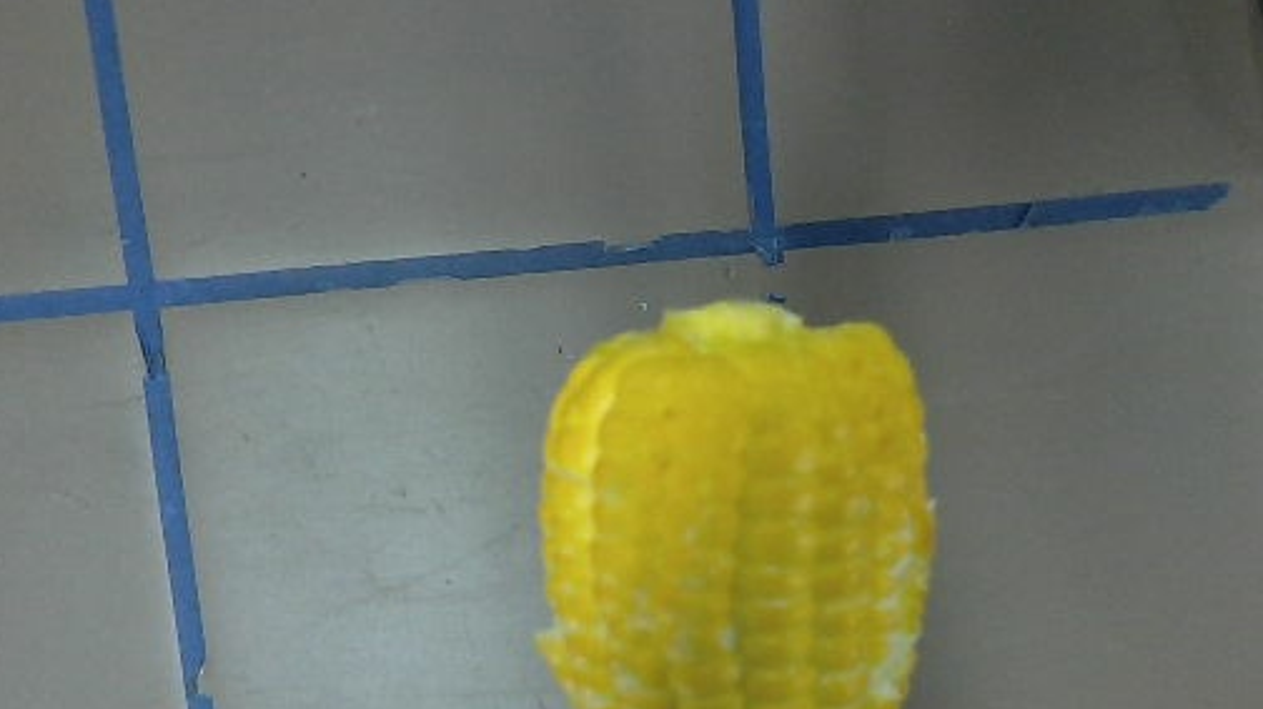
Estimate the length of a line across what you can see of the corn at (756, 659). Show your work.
Physical size ≈ 4.7 cm
Edge pixels: (544, 655), (912, 662)
Size in the image = √((912 − 544)² + (662 − 655)²) = 368 px
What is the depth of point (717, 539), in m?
0.135
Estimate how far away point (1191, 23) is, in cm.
45.0
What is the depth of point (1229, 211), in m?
0.460
